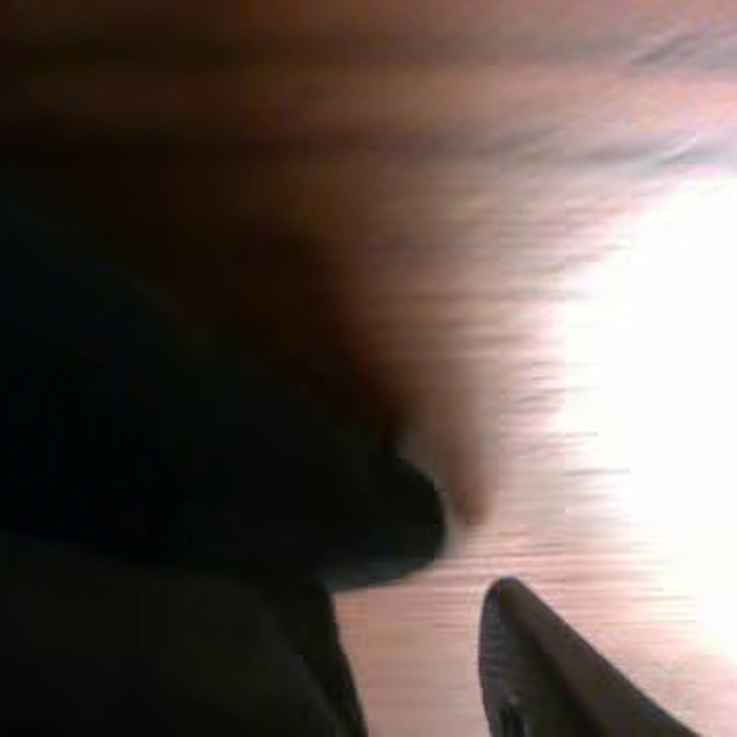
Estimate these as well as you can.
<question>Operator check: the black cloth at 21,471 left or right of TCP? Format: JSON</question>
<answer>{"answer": "left"}</answer>
